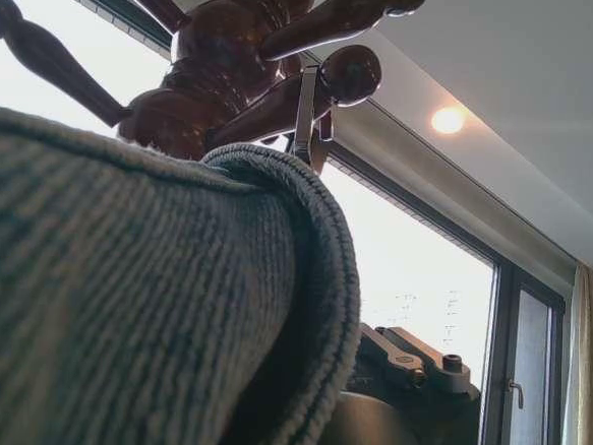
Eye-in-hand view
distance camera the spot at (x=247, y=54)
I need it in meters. Its depth is about 0.284m.
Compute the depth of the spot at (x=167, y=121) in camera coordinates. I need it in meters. About 0.259m from the camera.
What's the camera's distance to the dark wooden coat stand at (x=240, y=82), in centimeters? Maybe 28.7cm.
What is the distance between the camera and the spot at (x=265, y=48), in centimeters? It's 28.4cm away.
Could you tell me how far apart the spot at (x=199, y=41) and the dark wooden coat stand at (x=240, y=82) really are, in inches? ~1.6in
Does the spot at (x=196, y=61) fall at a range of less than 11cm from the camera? Nope.
